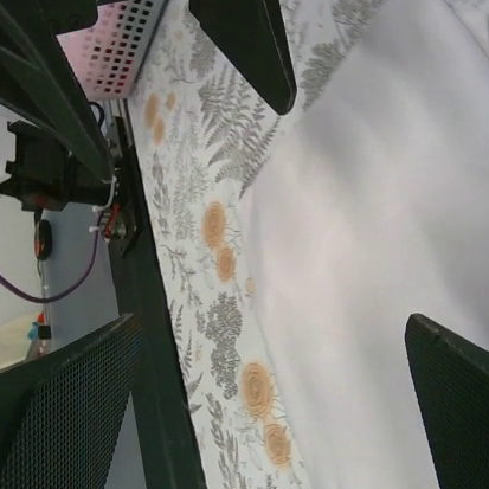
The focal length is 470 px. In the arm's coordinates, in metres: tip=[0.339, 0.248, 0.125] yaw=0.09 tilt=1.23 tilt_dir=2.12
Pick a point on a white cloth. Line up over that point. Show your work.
White cloth: pixel (413, 197)
Spot straight below the gripper: (458, 324)
Offset right in the image ≈ -0.020 m
Offset up in the image ≈ 0.065 m
Image right, in the arm's axes = (cos(yaw), sin(yaw)) = (cos(0.09), sin(0.09)) = (0.996, 0.090)
Image up, in the arm's axes = (-sin(yaw), cos(yaw)) = (-0.090, 0.996)
Move = offset right × image right + offset up × image up = -0.020 × (0.996, 0.090) + 0.065 × (-0.090, 0.996) = (-0.026, 0.063) m
Target = tip + move = (0.339, 0.248) + (-0.026, 0.063) = (0.313, 0.311) m
Length of the move = √((-0.026)² + 0.063²) = 0.068 m
Lined up to begin with (within 0.02 m)? 0.068 ≥ 0.02, so no
